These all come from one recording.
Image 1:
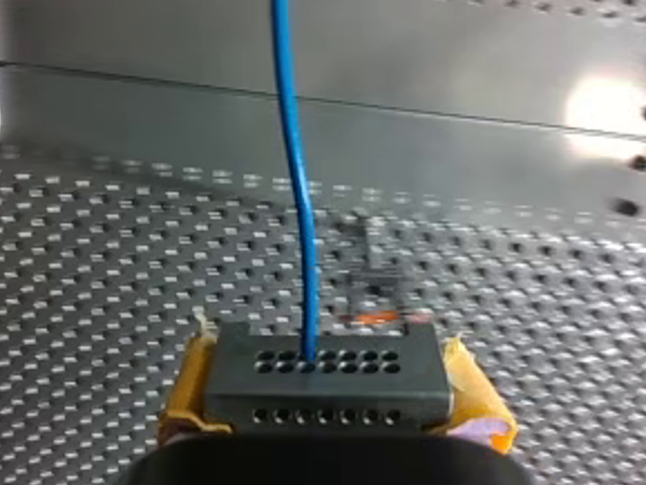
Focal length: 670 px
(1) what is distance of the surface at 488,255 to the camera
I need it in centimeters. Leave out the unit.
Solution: 45.5
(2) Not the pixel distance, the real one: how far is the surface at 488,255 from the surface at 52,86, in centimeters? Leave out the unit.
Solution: 30.5
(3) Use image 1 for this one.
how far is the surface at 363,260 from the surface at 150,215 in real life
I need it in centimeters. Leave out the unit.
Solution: 14.7
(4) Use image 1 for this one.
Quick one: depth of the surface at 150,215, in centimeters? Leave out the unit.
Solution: 45.4
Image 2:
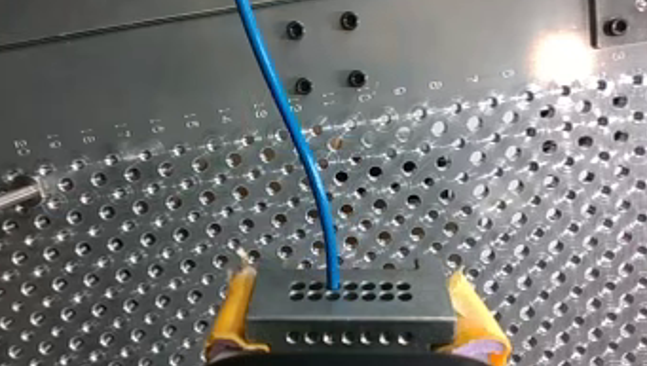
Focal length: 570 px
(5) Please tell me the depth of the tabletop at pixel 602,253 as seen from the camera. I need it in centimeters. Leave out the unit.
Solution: 33.5
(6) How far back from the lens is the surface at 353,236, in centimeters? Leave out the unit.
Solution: 34.1
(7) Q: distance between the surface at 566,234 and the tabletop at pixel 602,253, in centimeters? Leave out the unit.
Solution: 2.5
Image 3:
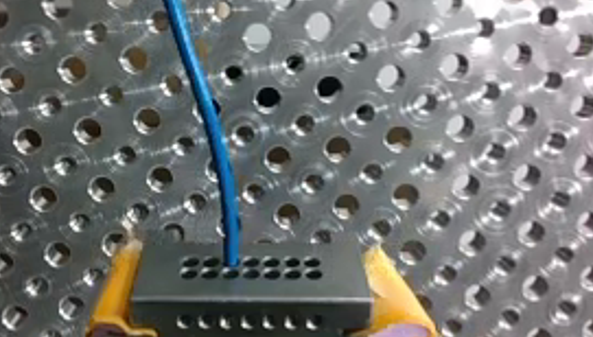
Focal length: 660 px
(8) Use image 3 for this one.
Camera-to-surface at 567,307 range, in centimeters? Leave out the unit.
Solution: 24.2
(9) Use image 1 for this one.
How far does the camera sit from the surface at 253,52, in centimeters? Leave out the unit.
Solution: 42.4
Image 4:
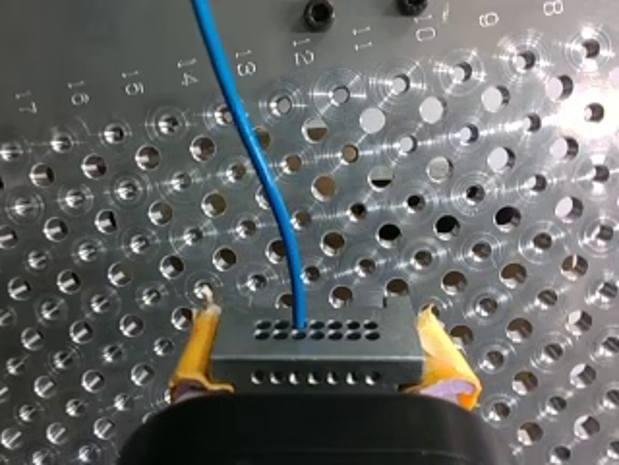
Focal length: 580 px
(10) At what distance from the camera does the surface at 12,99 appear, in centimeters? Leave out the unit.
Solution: 20.8
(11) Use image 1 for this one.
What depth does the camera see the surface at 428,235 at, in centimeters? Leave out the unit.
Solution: 45.4
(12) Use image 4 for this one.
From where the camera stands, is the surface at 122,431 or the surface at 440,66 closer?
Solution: surface at 440,66
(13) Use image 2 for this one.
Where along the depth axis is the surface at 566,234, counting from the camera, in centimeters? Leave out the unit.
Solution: 33.4
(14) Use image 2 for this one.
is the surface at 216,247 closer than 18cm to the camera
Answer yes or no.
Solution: No.
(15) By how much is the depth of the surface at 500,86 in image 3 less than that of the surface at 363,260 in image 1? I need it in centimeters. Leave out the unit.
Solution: 23.9
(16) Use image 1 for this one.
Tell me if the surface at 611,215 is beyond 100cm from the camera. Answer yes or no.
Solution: No.
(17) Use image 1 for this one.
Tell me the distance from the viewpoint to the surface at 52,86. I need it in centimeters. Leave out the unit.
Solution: 43.3
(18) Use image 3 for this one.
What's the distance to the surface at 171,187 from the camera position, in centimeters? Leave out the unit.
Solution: 21.8
